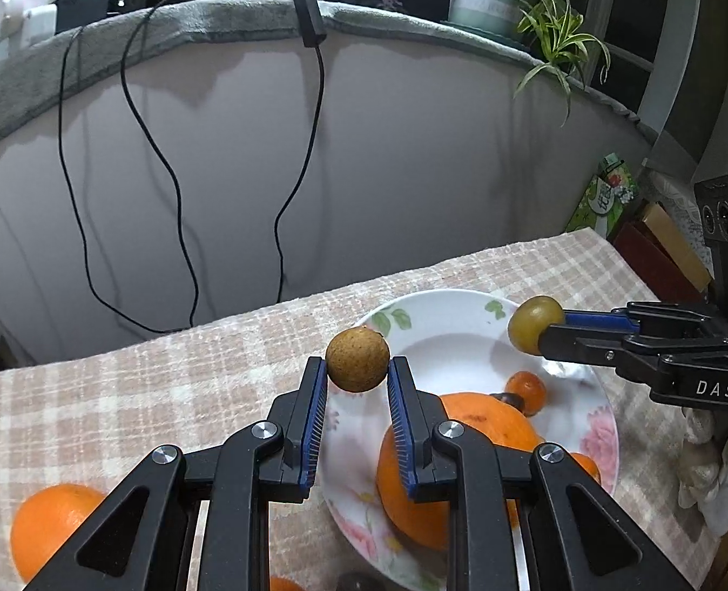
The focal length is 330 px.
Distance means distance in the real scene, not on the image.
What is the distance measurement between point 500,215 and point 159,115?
0.577 meters

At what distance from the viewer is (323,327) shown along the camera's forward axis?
0.213m

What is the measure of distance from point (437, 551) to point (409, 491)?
80 mm

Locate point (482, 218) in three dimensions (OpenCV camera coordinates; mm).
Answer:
(216, -138, 565)

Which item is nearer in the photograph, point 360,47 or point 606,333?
point 606,333

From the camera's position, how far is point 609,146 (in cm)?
60.1

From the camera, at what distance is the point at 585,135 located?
1.734 feet

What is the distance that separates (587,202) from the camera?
68.0 centimetres

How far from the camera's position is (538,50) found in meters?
0.352

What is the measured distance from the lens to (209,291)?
0.408 metres

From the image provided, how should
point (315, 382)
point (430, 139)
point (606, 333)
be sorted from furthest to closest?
point (430, 139), point (606, 333), point (315, 382)

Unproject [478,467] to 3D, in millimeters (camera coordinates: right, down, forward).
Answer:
(26, 40, 66)

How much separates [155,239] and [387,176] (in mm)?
294

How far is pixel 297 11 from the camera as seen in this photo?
0.670 ft

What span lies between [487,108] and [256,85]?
31.2 centimetres

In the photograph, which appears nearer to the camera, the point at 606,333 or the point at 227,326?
the point at 606,333

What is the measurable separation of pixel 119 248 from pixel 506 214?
0.638m

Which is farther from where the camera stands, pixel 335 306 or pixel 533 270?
pixel 533 270

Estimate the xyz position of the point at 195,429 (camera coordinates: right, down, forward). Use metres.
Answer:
(-0.089, 0.073, 0.151)

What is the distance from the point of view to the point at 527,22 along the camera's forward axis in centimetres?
25.2

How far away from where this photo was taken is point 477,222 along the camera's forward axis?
56.7cm

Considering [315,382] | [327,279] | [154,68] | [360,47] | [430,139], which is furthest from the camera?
[327,279]

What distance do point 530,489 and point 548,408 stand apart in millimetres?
139
